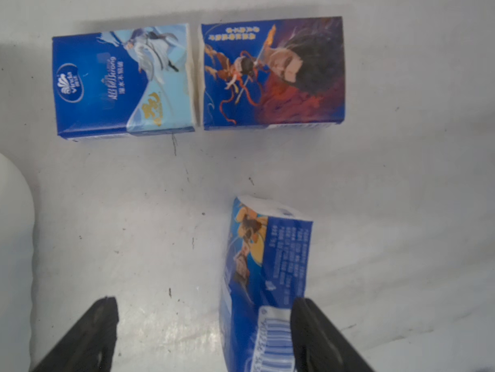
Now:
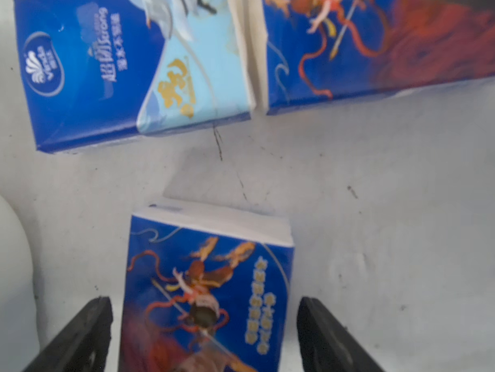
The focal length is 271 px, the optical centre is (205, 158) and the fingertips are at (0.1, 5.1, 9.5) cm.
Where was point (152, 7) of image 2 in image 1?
[142, 62]
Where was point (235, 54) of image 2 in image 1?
[187, 95]
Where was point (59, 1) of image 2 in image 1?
[84, 47]
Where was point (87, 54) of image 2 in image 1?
[100, 81]
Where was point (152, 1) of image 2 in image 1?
[143, 58]
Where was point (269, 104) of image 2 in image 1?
[203, 123]
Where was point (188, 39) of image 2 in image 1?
[161, 82]
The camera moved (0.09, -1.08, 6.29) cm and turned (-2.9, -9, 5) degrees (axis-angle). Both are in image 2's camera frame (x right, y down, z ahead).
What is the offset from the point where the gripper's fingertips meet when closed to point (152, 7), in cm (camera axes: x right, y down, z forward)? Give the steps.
In image 1: (142, 62)
Lens distortion: small
Corrected for the turn = (142, 62) rotated by (2.9, 9, -5) degrees = (176, 53)
Shift in y = 53 − 7 = 46 px
Pixels from centre = 53 − 158 = -105 px
Depth = (focal length × move down − pixels from centre × move ahead) ÷ shift = (271 × (-1.08) − (-105) × 6.29) ÷ 46 = (-292.68 − (-660.45)) ÷ 46 = 367.77 ÷ 46 = 8.0 cm
Right of the camera ≈ -1.6 cm
Down from the camera ≈ -4.1 cm
From the fingertips = (right, down, depth) − fingertips = (-1.6, -4.1, 8.0) − (0.1, 5.1, 9.5) = (-1.7, -9.2, -1.5) cm
Would the fingertips close on that exact spot? no
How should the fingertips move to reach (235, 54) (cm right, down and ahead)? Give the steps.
In image 1: (187, 95)
Lens distortion: small
Corrected for the turn = (187, 95) rotated by (2.9, 9, -5) degrees = (224, 80)
Shift in y = 80 − 54 = 26 px
Pixels from centre = 80 − 158 = -78 px
Depth = (focal length × move down − pixels from centre × move ahead) ÷ shift = (271 × (-1.08) − (-78) × 6.29) ÷ 26 = (-292.68 − (-490.62)) ÷ 26 = 197.94 ÷ 26 = 7.6 cm
Right of the camera ≈ 0.8 cm
Down from the camera ≈ -2.7 cm
From the fingertips = (right, down, depth) − fingertips = (0.8, -2.7, 7.6) − (0.1, 5.1, 9.5) = (0.7, -7.8, -1.9) cm
Would the fingertips close on that exact spot? no
